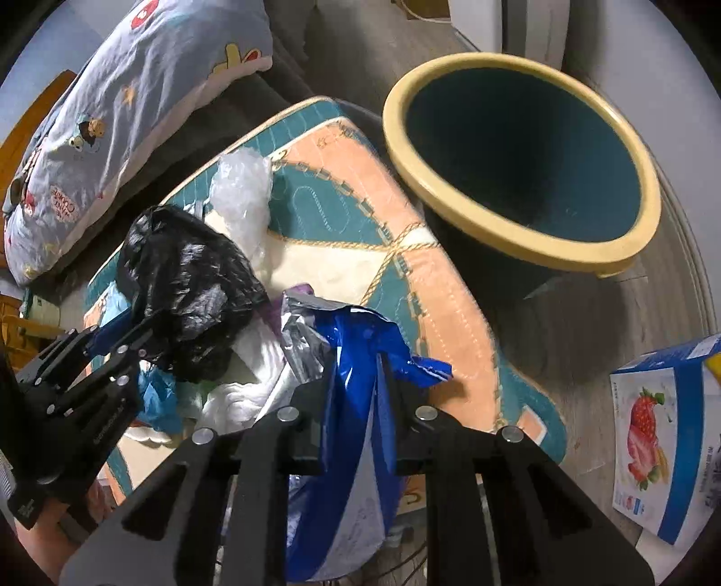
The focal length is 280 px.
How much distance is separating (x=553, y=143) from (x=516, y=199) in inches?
4.83

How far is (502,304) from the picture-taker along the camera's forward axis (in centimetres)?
37.4

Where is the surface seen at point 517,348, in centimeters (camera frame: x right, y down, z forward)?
(23.7, 7.8, 35.3)

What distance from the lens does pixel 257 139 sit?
0.885ft

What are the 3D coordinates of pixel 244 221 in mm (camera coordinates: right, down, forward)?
(-86, -56, 194)

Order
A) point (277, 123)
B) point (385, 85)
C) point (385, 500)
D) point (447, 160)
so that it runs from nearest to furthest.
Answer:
1. point (385, 500)
2. point (277, 123)
3. point (447, 160)
4. point (385, 85)

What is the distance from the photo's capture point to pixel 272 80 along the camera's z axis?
368 millimetres

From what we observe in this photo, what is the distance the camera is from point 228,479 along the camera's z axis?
0.062 metres

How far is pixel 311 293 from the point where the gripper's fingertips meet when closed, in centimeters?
8.3

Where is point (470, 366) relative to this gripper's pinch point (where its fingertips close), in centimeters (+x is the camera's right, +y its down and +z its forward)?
(6.8, 0.6, 2.5)

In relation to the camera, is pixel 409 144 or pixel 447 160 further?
pixel 447 160

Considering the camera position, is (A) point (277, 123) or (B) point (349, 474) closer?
(B) point (349, 474)

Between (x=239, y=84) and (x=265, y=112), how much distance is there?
7.7 cm

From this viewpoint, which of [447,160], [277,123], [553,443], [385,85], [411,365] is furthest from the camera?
[385,85]

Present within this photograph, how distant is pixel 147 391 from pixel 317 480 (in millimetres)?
144

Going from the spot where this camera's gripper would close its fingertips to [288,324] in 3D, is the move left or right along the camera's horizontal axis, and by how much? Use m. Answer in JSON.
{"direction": "left", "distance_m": 0.033}

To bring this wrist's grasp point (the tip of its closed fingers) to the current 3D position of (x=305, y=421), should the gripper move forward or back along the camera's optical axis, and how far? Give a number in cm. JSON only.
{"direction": "back", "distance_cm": 5.3}

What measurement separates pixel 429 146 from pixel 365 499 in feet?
1.011

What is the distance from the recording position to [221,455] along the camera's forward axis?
63 mm

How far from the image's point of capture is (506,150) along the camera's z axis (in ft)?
1.011

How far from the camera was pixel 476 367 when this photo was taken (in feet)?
0.501

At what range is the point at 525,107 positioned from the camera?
22.9 cm

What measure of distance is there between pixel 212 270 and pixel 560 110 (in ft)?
1.251

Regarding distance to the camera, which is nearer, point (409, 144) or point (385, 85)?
point (409, 144)

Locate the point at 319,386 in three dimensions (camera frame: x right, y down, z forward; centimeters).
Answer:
(-1.3, 3.2, 9.4)

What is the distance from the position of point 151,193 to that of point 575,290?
1.185 meters

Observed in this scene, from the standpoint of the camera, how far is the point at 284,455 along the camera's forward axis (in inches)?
2.46
